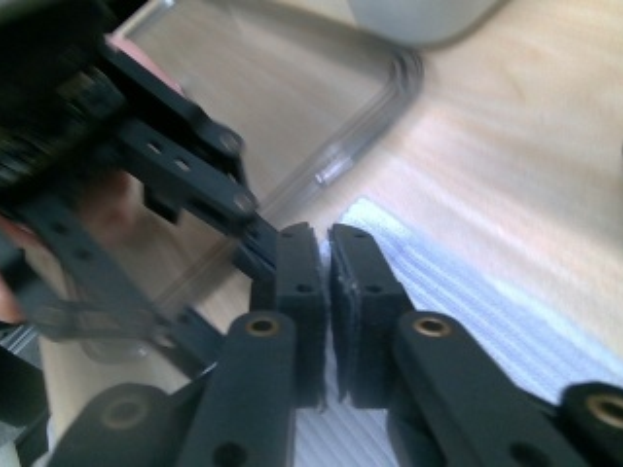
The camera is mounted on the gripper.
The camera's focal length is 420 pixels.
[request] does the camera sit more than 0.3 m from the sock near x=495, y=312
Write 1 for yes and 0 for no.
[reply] 0
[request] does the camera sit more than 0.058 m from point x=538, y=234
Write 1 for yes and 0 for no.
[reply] 1
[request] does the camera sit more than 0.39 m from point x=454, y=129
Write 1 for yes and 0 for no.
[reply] 0
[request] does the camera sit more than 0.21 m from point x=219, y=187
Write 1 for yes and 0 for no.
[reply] 0
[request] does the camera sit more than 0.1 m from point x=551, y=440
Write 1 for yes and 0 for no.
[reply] 0
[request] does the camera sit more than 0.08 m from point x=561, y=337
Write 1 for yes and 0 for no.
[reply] 1
